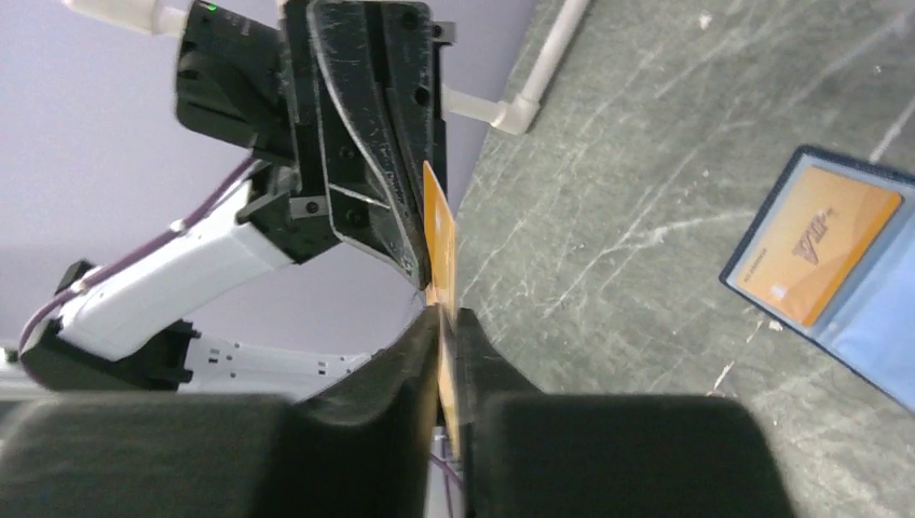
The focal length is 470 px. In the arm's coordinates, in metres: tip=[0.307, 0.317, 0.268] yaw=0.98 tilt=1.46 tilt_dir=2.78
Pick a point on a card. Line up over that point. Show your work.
Card: at (437, 237)
Where the gripper would land: (864, 385)
Error right in the image ≈ 0.004 m
Error up in the image ≈ 0.025 m
Image right, in the arm's axes = (cos(yaw), sin(yaw)) = (cos(0.98), sin(0.98)) = (0.557, 0.830)
Image up, in the arm's axes = (-sin(yaw), cos(yaw)) = (-0.830, 0.557)
Move = error right × image right + error up × image up = 0.004 × (0.557, 0.830) + 0.025 × (-0.830, 0.557) = (-0.019, 0.017) m
Goal = tip + move = (0.307, 0.317) + (-0.019, 0.017) = (0.288, 0.334) m
Distance to move = √((-0.019)² + 0.017²) = 0.025 m
Lined up already (within 0.02 m)? 0.025 ≥ 0.02, so no
